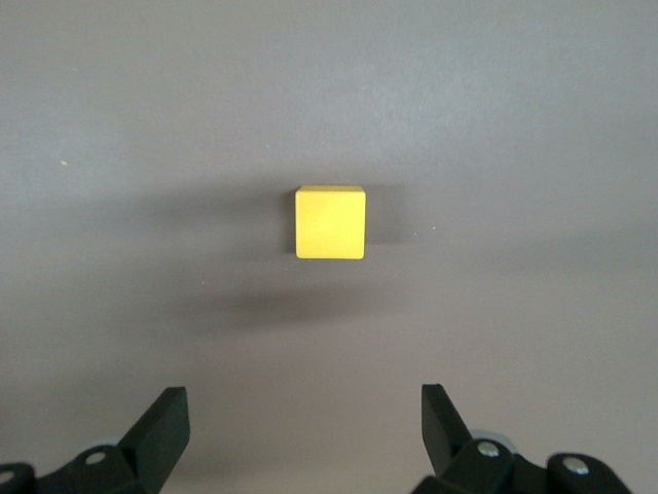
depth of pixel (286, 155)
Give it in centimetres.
I'd estimate 32.9 cm.
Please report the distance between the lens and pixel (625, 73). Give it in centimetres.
About 31.0 cm from the camera.
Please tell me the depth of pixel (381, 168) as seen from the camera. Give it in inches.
Depth: 13.0 in.
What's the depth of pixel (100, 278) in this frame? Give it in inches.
Around 14.0 in.
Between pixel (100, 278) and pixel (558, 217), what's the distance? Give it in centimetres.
Straight line: 40.7 cm.
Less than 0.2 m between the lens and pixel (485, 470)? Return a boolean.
true
